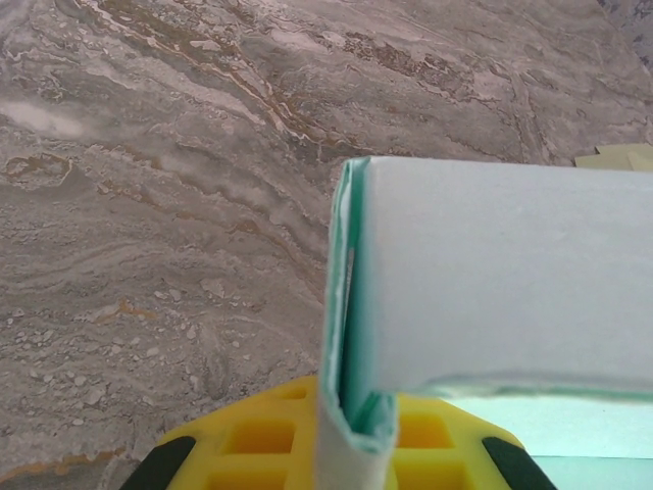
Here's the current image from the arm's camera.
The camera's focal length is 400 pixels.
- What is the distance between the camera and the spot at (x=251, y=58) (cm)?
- 23.6 cm
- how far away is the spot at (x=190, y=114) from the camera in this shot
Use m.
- 0.202 m
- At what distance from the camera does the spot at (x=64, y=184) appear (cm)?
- 16.3 cm
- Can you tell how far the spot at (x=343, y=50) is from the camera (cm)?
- 27.4 cm
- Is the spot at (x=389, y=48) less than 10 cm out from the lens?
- no
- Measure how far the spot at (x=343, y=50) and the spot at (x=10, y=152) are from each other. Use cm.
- 20.3 cm
